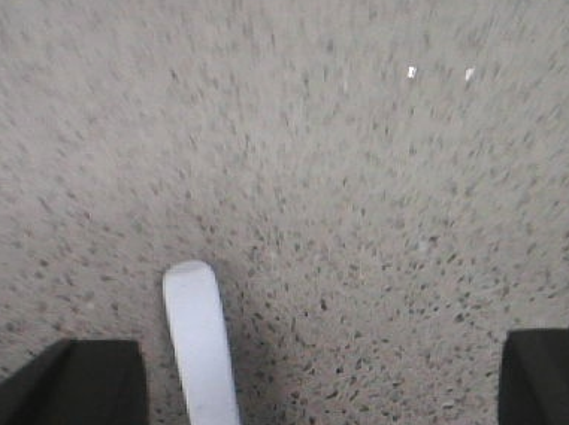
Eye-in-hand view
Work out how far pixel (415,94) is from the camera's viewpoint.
30 cm
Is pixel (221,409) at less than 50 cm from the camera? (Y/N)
Y
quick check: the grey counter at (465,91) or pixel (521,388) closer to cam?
pixel (521,388)
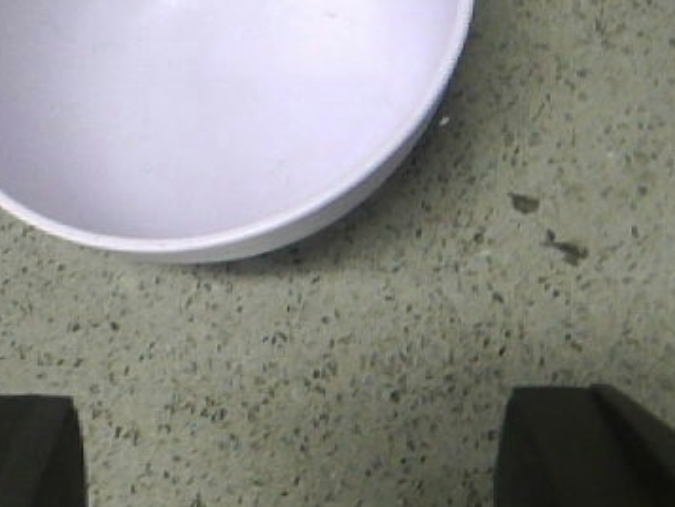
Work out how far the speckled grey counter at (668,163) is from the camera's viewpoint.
25 cm
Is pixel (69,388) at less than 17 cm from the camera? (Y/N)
N
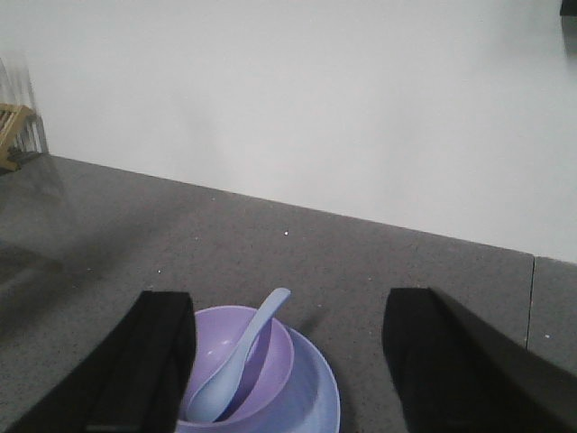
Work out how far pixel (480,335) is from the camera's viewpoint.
9 cm
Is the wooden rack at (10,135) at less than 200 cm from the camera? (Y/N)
Y
